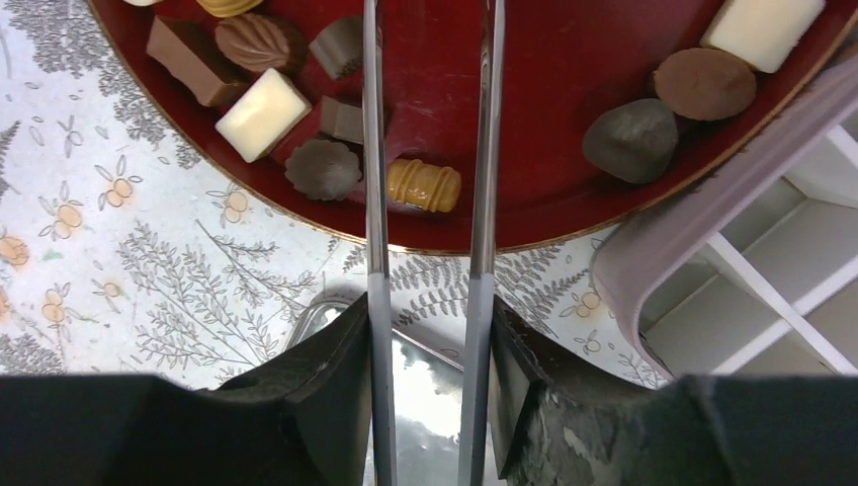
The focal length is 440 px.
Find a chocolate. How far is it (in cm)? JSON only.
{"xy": [180, 46], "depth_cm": 17.1}
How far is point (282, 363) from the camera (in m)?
0.086
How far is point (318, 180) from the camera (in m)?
0.182
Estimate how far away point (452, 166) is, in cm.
19.3
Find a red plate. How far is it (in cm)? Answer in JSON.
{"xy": [588, 48], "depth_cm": 17.5}
